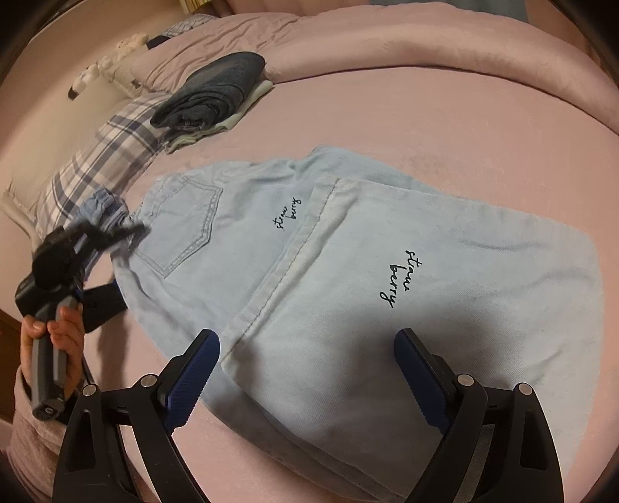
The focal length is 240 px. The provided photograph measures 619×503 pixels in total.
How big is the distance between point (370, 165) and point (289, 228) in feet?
0.245

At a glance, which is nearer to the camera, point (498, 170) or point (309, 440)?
point (309, 440)

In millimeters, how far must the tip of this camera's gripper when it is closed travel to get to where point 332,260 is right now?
40

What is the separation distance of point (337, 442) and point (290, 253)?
106 mm

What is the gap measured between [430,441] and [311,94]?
17.05 inches

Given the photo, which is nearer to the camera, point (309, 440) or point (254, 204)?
point (309, 440)

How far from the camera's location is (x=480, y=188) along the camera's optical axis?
0.134 m

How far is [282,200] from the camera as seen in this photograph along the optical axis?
172 mm

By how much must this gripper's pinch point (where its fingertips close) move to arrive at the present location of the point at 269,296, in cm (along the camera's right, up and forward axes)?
(-2.2, 1.8, 0.1)

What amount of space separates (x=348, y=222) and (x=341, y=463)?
133 mm

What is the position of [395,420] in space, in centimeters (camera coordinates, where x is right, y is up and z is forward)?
(4.0, -7.2, 8.6)

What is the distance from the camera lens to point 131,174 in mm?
462

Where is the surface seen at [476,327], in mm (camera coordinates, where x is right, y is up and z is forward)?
(82, -32, 91)

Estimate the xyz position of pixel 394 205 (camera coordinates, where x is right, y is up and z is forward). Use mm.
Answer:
(52, 34, 132)

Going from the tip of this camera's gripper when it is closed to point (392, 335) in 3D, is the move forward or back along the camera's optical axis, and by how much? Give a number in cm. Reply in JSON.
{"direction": "back", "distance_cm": 2.4}

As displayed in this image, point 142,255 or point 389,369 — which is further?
point 142,255

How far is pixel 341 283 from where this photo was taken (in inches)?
4.83

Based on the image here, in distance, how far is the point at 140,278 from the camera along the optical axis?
0.634ft

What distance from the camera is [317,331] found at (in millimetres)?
116

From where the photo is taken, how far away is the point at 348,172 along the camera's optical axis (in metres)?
0.158

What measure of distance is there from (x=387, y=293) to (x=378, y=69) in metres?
0.415

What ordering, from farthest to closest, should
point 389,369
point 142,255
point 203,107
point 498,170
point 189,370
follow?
point 203,107, point 142,255, point 498,170, point 389,369, point 189,370

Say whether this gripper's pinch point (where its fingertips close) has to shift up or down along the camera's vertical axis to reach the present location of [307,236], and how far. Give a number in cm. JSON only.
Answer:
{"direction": "up", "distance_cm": 5.2}

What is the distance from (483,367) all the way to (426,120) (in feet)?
0.752

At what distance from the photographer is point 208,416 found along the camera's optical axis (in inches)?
4.94

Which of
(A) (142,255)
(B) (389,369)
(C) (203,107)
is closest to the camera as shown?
(B) (389,369)

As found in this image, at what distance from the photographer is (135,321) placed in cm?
20.2
